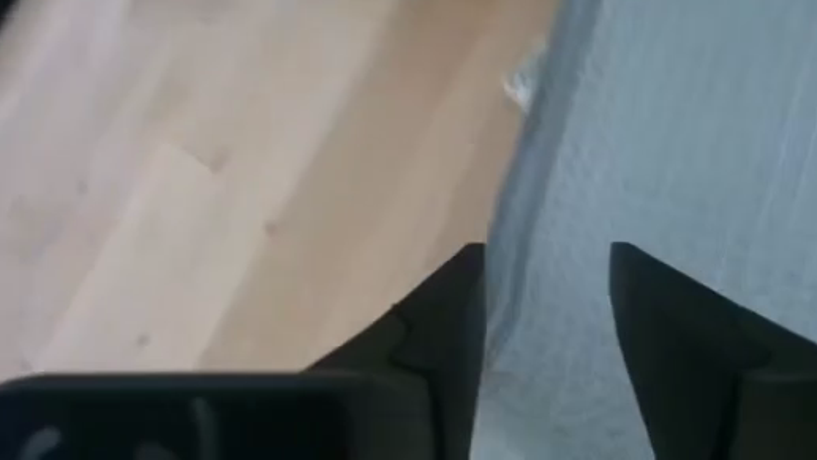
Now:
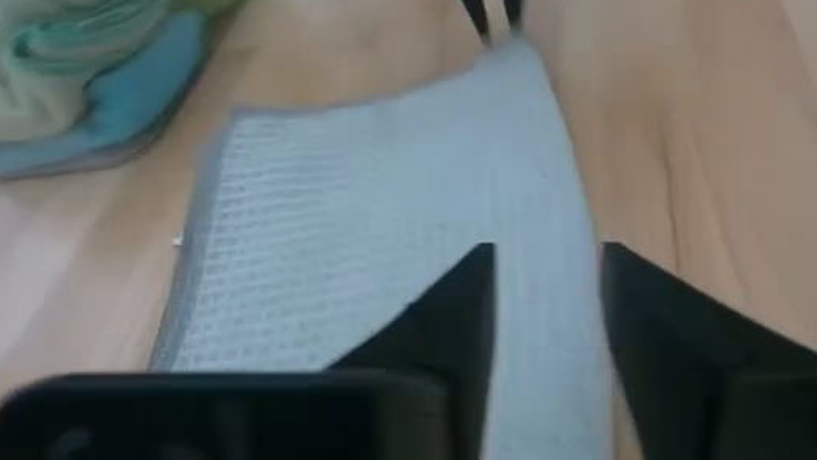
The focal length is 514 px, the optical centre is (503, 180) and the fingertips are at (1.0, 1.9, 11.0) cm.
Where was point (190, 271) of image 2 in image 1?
[535, 155]
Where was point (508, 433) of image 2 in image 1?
out of view
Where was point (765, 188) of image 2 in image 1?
out of view
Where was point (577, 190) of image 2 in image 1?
out of view
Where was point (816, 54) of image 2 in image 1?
out of view
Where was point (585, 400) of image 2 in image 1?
out of view
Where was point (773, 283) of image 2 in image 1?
out of view
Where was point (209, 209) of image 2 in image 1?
[572, 71]
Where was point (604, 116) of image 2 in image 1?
out of view
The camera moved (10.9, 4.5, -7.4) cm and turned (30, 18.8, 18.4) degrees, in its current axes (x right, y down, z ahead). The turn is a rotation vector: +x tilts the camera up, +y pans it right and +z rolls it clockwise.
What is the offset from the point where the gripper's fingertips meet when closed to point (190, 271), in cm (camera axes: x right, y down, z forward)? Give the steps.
In image 1: (535, 155)
Lens distortion: small
Without the rotation = (535, 155) rotated by (-30, -18.8, -18.4) degrees = (393, 466)
Disparity in x = 393 - 190 = 203 px
Pixels from centre = 393 - 503 = -110 px
Depth = (focal length * move right - pixels from centre * move ahead) / disparity = (514 * 10.9 - (-110) * (-7.4)) / 203 = (5602.6 - 814) / 203 = 4788.6 / 203 = 23.6 cm
Right of the camera ≈ -14.6 cm
Down from the camera ≈ 4.2 cm
From the fingertips = (right, down, depth) - fingertips = (-14.6, 4.2, 23.6) - (1.0, 1.9, 11.0) = (-15.6, 2.3, 12.6) cm
Between the fingers? no
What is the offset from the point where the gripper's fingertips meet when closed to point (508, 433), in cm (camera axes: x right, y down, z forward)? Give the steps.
In image 1: out of view, so can't triangulate
Estimated depth ≈ 16.9 cm
Right of the camera = (x - centre x) * depth / focal length = (508 - 503) * 16.9 / 514 = 0.2 cm
Down from the camera = (y - centre y) * depth / focal length = (433 - 180) * 16.9 / 514 = 8.3 cm
From the fingertips = (right, down, depth) - fingertips = (0.2, 8.3, 16.9) - (1.0, 1.9, 11.0) = (-0.8, 6.4, 5.9) cm
Between the fingers? no
